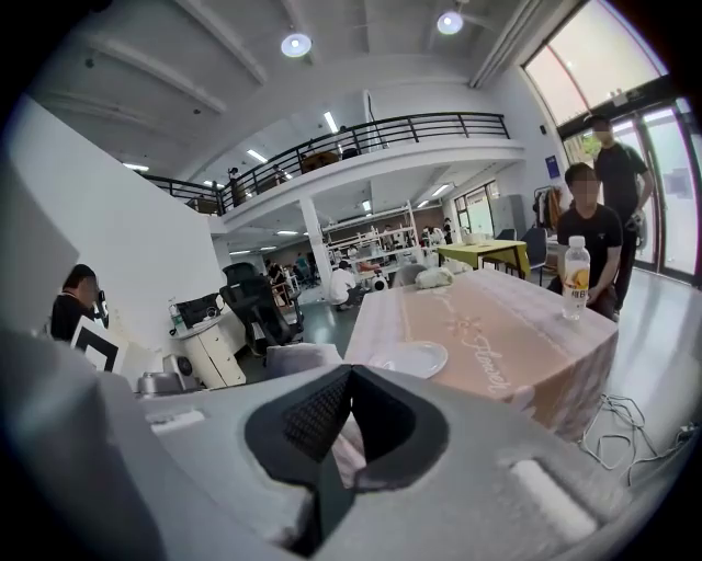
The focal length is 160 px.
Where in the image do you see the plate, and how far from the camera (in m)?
(408,358), 0.3 metres
